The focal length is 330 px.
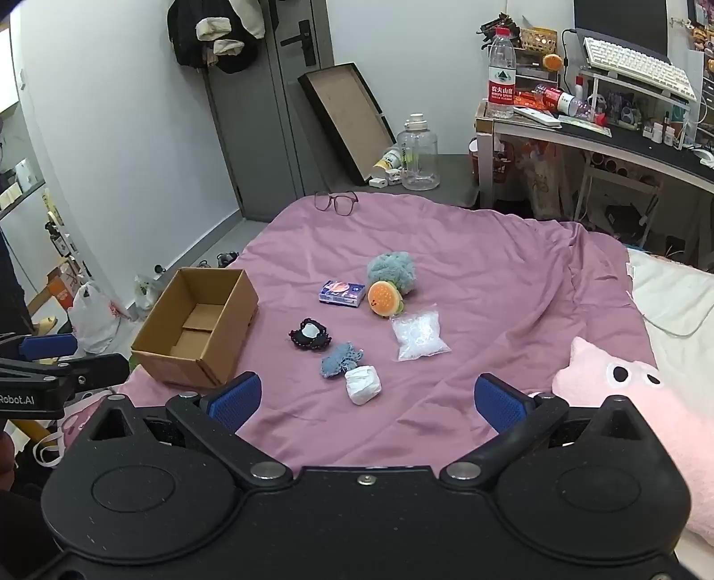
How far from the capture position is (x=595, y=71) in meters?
0.581

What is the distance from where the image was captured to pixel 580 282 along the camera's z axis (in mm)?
538

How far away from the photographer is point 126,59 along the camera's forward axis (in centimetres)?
89.3

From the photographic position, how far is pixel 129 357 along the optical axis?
1.160m

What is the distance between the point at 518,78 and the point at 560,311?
29.34 inches

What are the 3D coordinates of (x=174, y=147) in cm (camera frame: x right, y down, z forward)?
(-95.1, -72.9, 134.1)

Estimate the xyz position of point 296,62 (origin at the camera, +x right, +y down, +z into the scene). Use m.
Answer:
(-0.293, -0.981, 1.147)

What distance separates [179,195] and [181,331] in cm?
121.3

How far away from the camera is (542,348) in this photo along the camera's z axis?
0.457 m

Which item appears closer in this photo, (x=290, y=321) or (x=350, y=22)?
(x=290, y=321)

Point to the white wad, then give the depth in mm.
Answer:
(363, 385), 418 mm

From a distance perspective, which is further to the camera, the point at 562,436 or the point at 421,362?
the point at 421,362

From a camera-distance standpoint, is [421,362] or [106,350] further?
[106,350]

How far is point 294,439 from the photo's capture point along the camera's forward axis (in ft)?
1.326

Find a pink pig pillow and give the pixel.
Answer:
(625, 393)

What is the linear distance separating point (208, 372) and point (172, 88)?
1532 mm

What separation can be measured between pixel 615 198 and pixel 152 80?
6.703ft

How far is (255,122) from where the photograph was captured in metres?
1.436

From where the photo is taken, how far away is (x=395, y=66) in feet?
3.376
